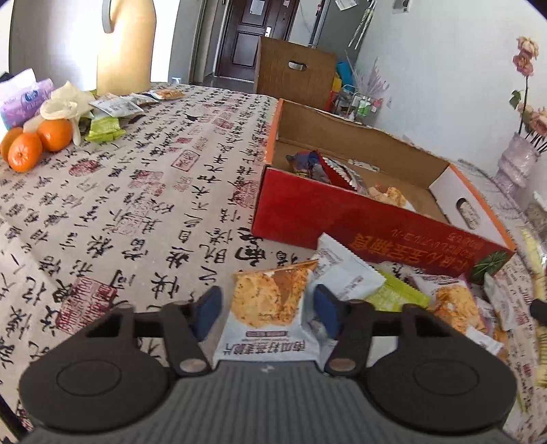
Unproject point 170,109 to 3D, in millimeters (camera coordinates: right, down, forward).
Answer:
(-187, -226, 423)

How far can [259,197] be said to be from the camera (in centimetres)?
19.7

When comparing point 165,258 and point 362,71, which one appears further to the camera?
point 362,71

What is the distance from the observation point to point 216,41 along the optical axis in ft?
11.08

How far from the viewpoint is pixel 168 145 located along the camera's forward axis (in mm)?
320

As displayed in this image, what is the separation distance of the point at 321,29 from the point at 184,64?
1.70m

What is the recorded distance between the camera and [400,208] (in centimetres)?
18.7

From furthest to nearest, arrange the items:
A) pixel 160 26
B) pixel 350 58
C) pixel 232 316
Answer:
1. pixel 350 58
2. pixel 160 26
3. pixel 232 316

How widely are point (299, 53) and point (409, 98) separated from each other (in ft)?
3.07

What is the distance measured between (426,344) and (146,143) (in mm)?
364

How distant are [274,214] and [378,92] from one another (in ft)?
7.37

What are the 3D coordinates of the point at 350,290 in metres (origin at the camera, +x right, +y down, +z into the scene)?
(0.058, 0.044, 0.171)

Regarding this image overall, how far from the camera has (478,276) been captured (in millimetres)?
240

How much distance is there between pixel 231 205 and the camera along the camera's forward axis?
0.834 ft

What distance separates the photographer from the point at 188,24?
84.22 inches

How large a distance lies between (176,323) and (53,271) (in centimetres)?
15.1

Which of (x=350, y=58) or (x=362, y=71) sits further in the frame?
(x=350, y=58)

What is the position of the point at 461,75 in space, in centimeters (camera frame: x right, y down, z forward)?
(102.3, -81.8, 88.2)

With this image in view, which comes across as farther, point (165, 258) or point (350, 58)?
point (350, 58)

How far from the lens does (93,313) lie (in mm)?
138

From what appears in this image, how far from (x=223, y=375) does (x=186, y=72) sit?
3.55 meters

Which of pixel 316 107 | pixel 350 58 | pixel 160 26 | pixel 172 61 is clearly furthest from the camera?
pixel 350 58

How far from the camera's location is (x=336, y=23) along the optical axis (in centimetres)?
213.0
